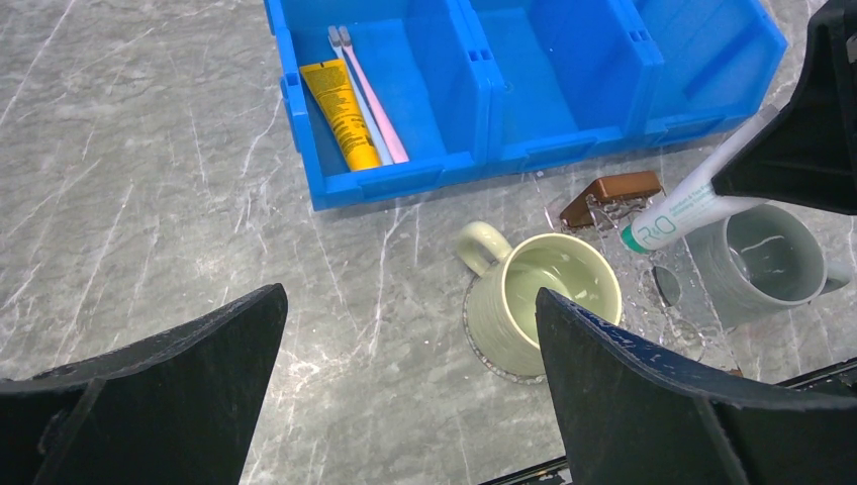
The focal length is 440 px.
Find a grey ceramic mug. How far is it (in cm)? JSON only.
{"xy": [766, 272], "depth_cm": 40.5}
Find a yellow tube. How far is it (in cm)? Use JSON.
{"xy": [325, 75], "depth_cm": 43.6}
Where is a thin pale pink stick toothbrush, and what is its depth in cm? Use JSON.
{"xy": [388, 131], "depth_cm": 42.6}
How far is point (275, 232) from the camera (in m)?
0.389
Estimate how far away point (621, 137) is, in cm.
41.1
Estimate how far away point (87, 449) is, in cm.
6.3
